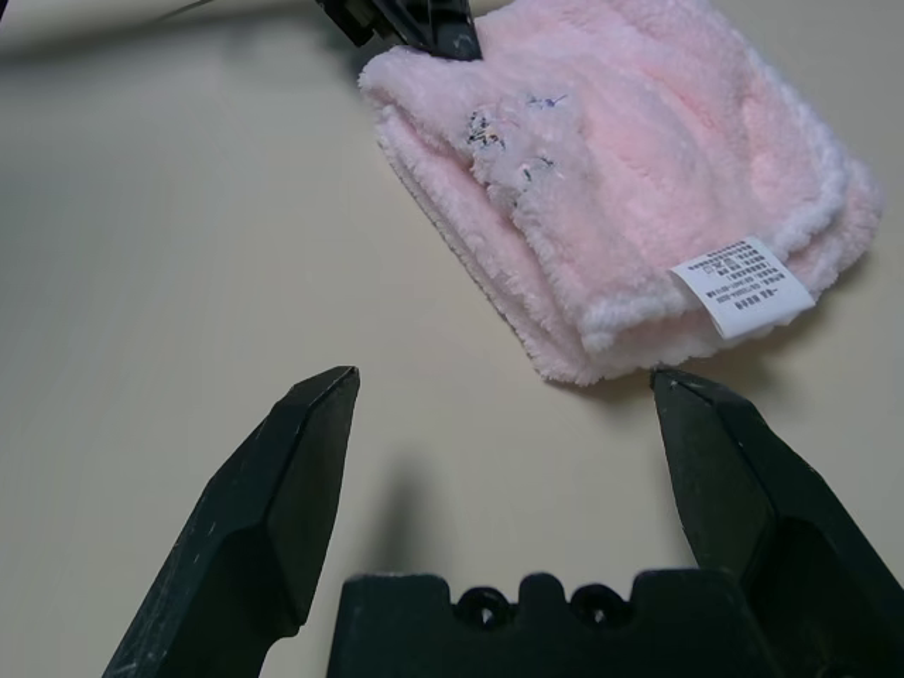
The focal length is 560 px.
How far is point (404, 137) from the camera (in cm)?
22.2
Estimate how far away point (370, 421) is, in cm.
16.1
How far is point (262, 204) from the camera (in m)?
0.219
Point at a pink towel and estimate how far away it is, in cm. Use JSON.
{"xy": [619, 140], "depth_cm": 18.6}
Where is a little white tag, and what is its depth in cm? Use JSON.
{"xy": [745, 288], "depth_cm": 14.8}
